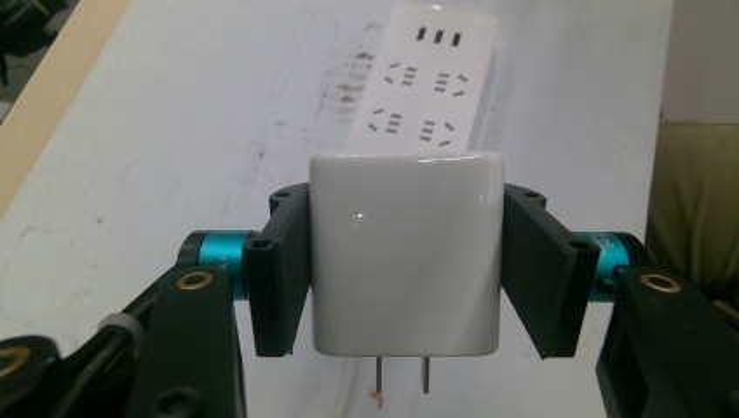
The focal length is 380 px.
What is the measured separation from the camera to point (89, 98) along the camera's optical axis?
35.8 cm

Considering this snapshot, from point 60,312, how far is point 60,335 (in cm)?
1.8

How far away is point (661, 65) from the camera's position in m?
0.297

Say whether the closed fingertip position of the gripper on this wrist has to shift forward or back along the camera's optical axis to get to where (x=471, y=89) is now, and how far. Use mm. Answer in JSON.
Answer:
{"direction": "forward", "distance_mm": 165}

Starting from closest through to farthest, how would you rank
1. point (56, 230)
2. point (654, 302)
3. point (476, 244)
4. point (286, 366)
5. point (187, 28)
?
point (654, 302), point (476, 244), point (286, 366), point (56, 230), point (187, 28)

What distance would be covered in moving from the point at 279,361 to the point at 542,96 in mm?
283

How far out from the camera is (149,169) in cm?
32.5

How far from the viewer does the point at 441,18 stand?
0.301m

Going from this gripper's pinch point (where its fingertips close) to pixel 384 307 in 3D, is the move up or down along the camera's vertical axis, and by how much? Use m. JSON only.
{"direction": "down", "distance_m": 0.017}

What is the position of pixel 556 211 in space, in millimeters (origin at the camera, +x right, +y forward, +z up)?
(135, 271, -2)

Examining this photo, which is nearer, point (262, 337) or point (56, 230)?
point (262, 337)

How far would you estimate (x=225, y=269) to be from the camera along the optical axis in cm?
7.6

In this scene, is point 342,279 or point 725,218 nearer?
point 342,279

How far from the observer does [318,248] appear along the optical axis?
96mm

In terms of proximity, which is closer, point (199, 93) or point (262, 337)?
point (262, 337)

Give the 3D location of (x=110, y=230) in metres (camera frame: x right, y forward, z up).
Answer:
(-0.214, 0.310, -0.018)

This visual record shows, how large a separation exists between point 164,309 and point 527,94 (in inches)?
12.12

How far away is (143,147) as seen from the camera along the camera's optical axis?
0.333 metres

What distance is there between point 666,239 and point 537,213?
1.435 ft

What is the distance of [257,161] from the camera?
0.314 meters

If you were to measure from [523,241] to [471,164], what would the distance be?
21 millimetres

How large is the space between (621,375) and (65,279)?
1.224 feet

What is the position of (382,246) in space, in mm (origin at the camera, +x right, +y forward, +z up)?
(3, 94, -9)

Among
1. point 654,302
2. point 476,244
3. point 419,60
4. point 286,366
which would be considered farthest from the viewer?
point 419,60

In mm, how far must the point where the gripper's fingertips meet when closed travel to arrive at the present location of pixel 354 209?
25

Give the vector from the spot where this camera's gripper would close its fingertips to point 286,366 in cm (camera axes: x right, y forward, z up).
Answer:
(-6.7, 14.6, -10.1)

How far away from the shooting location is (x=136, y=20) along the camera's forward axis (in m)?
0.383
